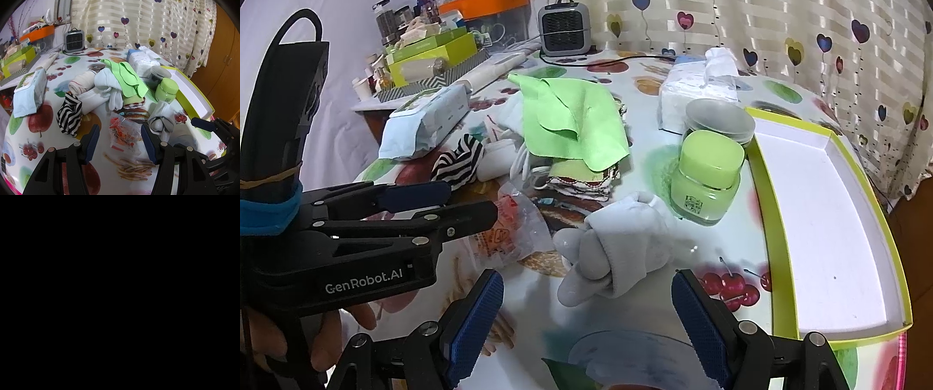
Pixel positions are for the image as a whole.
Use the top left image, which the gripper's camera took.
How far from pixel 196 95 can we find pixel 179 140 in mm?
254

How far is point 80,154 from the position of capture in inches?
2.55

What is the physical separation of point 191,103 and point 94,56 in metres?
0.468

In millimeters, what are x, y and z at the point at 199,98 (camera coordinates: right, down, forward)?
(336, -14, 283)

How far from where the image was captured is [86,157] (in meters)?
0.064

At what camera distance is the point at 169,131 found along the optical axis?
0.476 ft

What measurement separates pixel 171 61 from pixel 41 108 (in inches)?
41.39

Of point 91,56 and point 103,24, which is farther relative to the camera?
point 103,24

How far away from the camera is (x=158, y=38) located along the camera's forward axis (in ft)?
1.895

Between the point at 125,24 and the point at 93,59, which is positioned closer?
the point at 93,59

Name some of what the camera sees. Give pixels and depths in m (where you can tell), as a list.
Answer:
- green cloth [129,77]: 0.163 m
- rolled beige towel [81,84]: 0.192 m
- wipes pack [30,91]
- small heater [74,40]: 0.382 m
- dark jar [159,76]: 0.236 m
- clear snack wrapper [124,135]

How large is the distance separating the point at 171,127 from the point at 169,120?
0.049ft

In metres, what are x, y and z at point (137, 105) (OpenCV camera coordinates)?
(0.037, 0.007, 0.189)

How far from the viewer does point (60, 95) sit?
0.211 m

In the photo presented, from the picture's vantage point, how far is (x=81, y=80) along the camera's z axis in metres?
0.196

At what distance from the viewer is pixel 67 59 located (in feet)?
1.193

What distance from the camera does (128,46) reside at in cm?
65.9

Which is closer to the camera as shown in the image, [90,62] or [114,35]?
[90,62]
